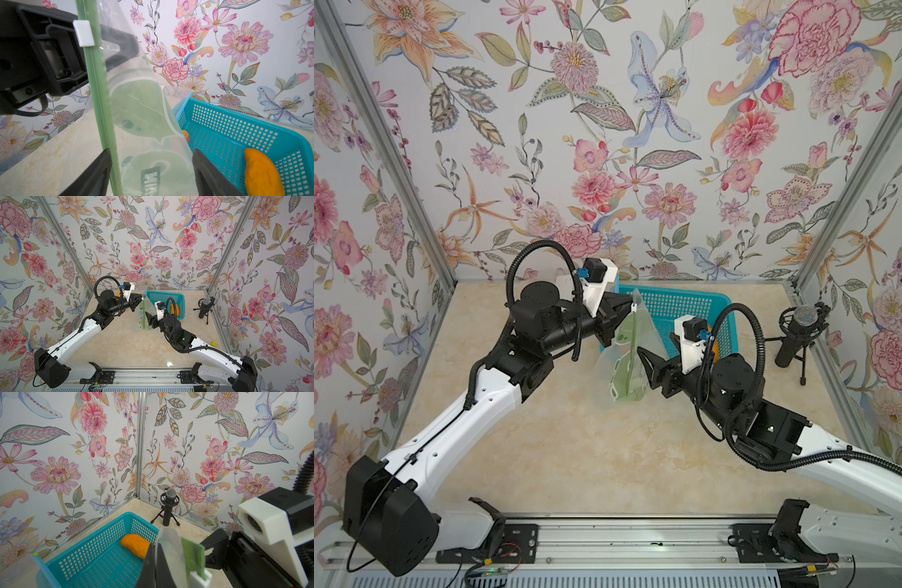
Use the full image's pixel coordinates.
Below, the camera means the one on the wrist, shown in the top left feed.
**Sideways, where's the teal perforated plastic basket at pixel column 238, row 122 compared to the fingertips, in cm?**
right: 29 centimeters

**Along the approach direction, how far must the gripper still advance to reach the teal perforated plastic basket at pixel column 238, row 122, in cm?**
about 24 centimeters

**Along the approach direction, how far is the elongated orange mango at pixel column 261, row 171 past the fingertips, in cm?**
about 11 centimeters

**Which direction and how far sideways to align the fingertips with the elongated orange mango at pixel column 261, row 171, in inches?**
right: 11 inches

